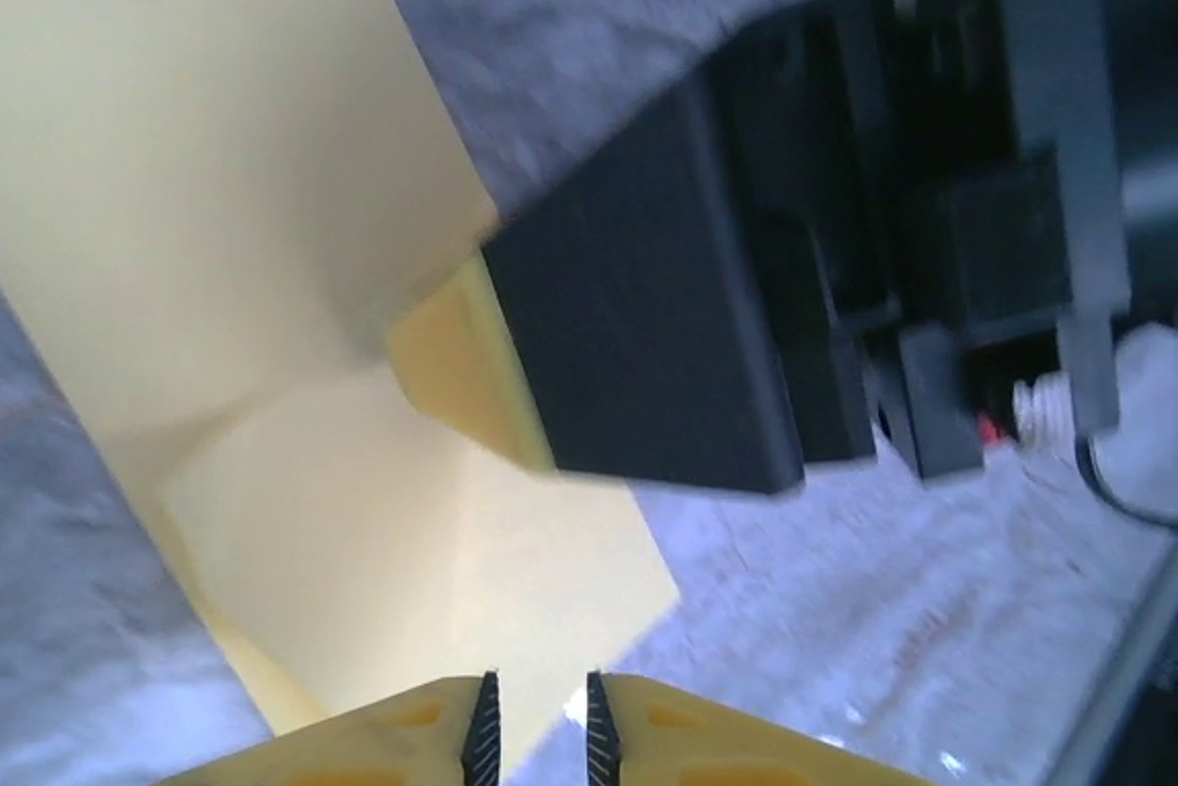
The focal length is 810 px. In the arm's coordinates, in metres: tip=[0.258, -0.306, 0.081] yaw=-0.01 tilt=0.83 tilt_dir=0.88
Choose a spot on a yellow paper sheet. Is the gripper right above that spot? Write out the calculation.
Yellow paper sheet: pixel (181, 128)
Spot straight below the gripper: (331, 654)
Error right in the image ≈ -0.034 m
Error up in the image ≈ 0.094 m
Image right, in the arm's axes = (cos(yaw), sin(yaw)) = (cos(-0.01), sin(-0.01)) = (1.000, -0.010)
Image up, in the arm's axes = (-sin(yaw), cos(yaw)) = (0.010, 1.000)
Move = error right · image right + error up · image up = -0.034 · (1.000, -0.010) + 0.094 · (0.010, 1.000) = (-0.033, 0.094) m
Target = tip + move = (0.258, -0.306) + (-0.033, 0.094) = (0.225, -0.212) m
Distance to move = √((-0.033)² + 0.094²) = 0.100 m
Lined up (within 0.02 m)? 0.100 ≥ 0.02, so no
